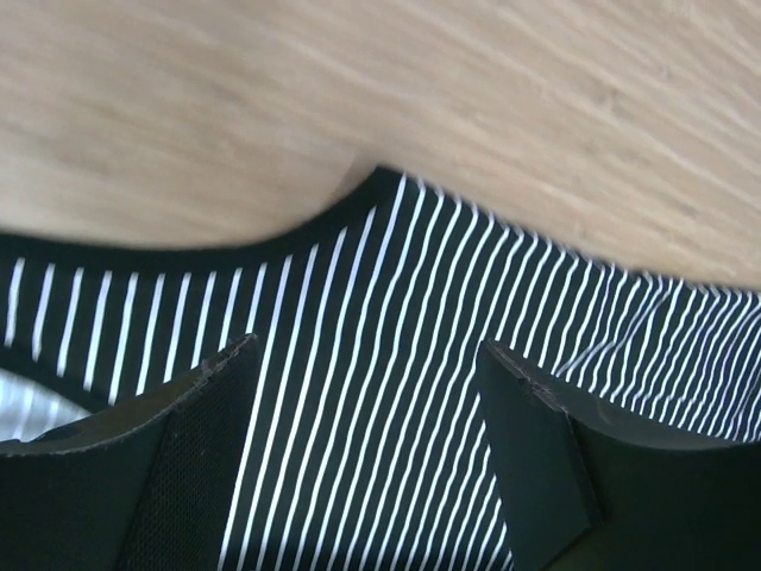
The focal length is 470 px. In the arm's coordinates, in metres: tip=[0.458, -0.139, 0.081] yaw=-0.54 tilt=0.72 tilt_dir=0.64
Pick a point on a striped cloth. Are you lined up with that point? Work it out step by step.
Striped cloth: at (371, 303)
Spot straight below the gripper: (325, 298)
Error right in the picture ≈ 0.022 m
Error up in the picture ≈ -0.003 m
Picture right, in the arm's axes = (cos(yaw), sin(yaw)) = (cos(-0.54), sin(-0.54)) = (0.858, -0.514)
Picture up, in the arm's axes = (-sin(yaw), cos(yaw)) = (0.514, 0.858)
Move = error right × picture right + error up × picture up = 0.022 × (0.858, -0.514) + (-0.003) × (0.514, 0.858) = (0.017, -0.014) m
Target = tip + move = (0.458, -0.139) + (0.017, -0.014) = (0.475, -0.153) m
Distance to move = √(0.017² + (-0.014)²) = 0.022 m
Lined up (within 0.02 m)? 0.022 ≥ 0.02, so no
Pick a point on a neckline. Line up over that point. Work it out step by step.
Neckline: at (73, 255)
Spot straight below the gripper: (325, 298)
Error right in the picture ≈ -0.096 m
Error up in the picture ≈ 0.024 m
Picture right, in the arm's axes = (cos(yaw), sin(yaw)) = (cos(-0.54), sin(-0.54)) = (0.858, -0.514)
Picture up, in the arm's axes = (-sin(yaw), cos(yaw)) = (0.514, 0.858)
Move = error right × picture right + error up × picture up = -0.096 × (0.858, -0.514) + 0.024 × (0.514, 0.858) = (-0.070, 0.070) m
Target = tip + move = (0.458, -0.139) + (-0.070, 0.070) = (0.388, -0.069) m
Distance to move = √((-0.070)² + 0.070²) = 0.099 m
Lined up before the move (within 0.02 m)? 0.099 ≥ 0.02, so no
